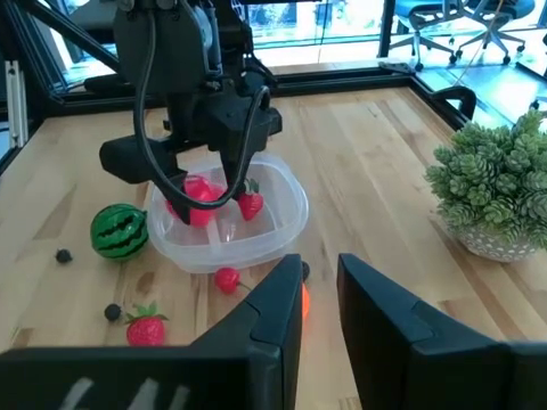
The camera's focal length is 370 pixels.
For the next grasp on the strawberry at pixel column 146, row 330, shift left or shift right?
Left.
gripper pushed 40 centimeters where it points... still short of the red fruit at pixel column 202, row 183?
No.
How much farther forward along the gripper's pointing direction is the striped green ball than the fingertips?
25.8 centimeters.
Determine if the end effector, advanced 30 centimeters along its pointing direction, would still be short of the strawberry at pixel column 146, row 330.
No.
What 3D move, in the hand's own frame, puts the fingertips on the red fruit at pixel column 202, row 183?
Left: 10.5 centimeters / down: 6.4 centimeters / forward: 29.1 centimeters.
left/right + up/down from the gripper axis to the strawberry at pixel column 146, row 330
Left: 13.0 centimeters / down: 15.2 centimeters.
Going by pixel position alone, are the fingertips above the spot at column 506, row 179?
No.
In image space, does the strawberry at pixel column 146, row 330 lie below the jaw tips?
Yes.
